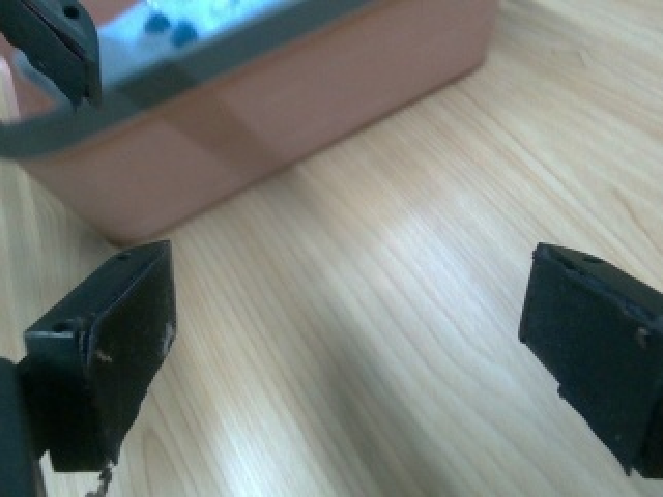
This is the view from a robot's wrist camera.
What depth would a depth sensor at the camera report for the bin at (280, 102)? 20.1 cm
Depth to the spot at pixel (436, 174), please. 22.4 cm
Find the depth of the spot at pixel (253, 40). 16.7 cm
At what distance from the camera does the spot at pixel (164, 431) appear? 17.3 cm
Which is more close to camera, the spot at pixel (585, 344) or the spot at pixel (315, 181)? The spot at pixel (585, 344)
